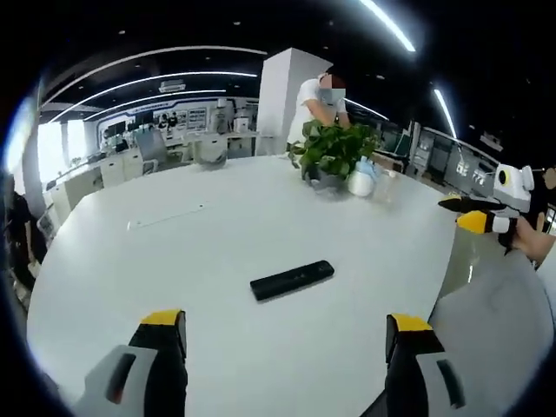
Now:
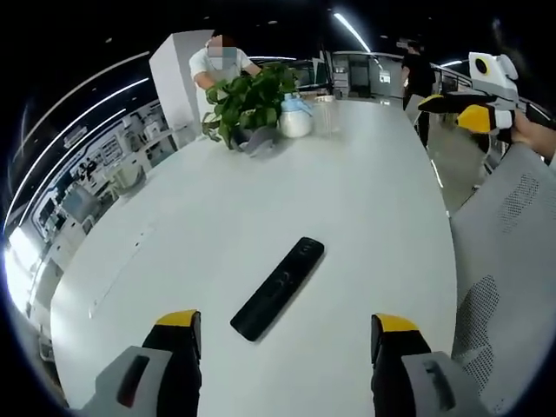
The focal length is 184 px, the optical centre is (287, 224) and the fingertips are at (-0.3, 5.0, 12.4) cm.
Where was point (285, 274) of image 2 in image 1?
[301, 274]
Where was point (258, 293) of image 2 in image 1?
[278, 275]
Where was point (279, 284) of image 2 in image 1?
[294, 277]
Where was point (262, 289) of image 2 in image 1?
[282, 275]
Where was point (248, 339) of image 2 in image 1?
[256, 298]
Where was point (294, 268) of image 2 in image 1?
[309, 273]
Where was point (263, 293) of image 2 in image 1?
[281, 277]
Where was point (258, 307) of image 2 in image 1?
[274, 283]
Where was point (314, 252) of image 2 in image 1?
[326, 272]
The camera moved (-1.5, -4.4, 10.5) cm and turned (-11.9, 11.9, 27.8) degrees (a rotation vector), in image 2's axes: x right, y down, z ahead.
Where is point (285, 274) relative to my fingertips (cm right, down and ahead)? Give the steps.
Match in image 1: (301, 274)
Lens distortion: small
With the camera's turn undone = (301, 274) rotated by (11.9, -11.9, -27.8) degrees = (276, 233)
Disparity in y = 233 − 274 = -41 px
Pixels from centre = 233 − 224 = 9 px
Depth = (focal length × move down − pixels from centre × move ahead) ÷ disparity = (184 × (-4.4) − 9 × 10.5) ÷ (-41) = (-809.6 − 94.5) ÷ (-41) = -904.1 ÷ (-41) = 22.1 cm
Right of the camera = (x − centre x) × depth ÷ focal length = (285 − 287) × 22.1 ÷ 184 = -0.2 cm
Down from the camera = (y − centre y) × depth ÷ focal length = (274 − 224) × 22.1 ÷ 184 = 6.0 cm
Offset = (right, down, depth) − fingertips = (-0.2, 6.0, 22.1) − (-0.3, 5.0, 12.4) = (0.1, 1.0, 9.7) cm
Between the fingers? no
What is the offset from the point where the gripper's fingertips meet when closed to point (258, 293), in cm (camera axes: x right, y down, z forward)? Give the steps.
Match in image 1: (278, 275)
Lens distortion: small
With the camera's turn undone = (278, 275) rotated by (11.9, -11.9, -27.8) degrees = (257, 245)
Disparity in y = 245 − 293 = -48 px
Pixels from centre = 245 − 224 = 21 px
Depth = (focal length × move down − pixels from centre × move ahead) ÷ disparity = (184 × (-4.4) − 21 × 10.5) ÷ (-48) = (-809.6 − 220.5) ÷ (-48) = -1030.1 ÷ (-48) = 21.5 cm
Right of the camera ≈ -3.7 cm
Down from the camera ≈ 8.5 cm
Offset = (right, down, depth) − fingertips = (-3.7, 8.5, 21.5) − (-0.3, 5.0, 12.4) = (-3.4, 3.5, 9.1) cm
Between the fingers? no
